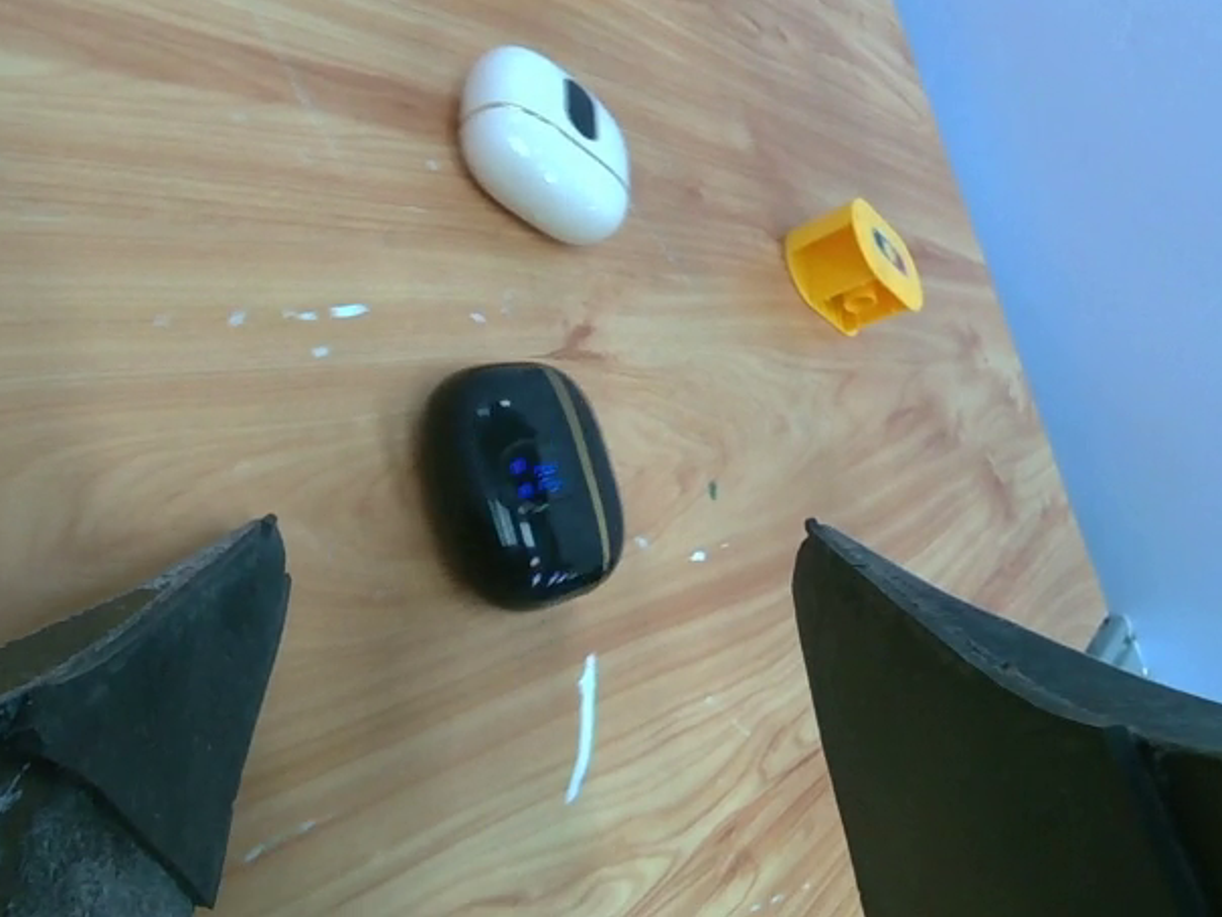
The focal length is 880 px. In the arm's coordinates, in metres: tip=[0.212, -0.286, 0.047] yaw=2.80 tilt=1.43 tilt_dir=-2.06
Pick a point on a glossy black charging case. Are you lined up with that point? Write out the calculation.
Glossy black charging case: pixel (525, 505)
Spot straight below the gripper: (399, 591)
Offset right in the image ≈ 0.012 m
Offset up in the image ≈ 0.016 m
Image right, in the arm's axes = (cos(yaw), sin(yaw)) = (cos(2.80), sin(2.80)) = (-0.942, 0.335)
Image up, in the arm's axes = (-sin(yaw), cos(yaw)) = (-0.335, -0.942)
Move = offset right * image right + offset up * image up = 0.012 * (-0.942, 0.335) + 0.016 * (-0.335, -0.942) = (-0.017, -0.011) m
New position = tip + move = (0.212, -0.286) + (-0.017, -0.011) = (0.195, -0.297) m
Distance to move = sqrt((-0.017)^2 + (-0.011)^2) = 0.02025 m
Lined up (within 0.02 m)? 0.02025 >= 0.02, so no
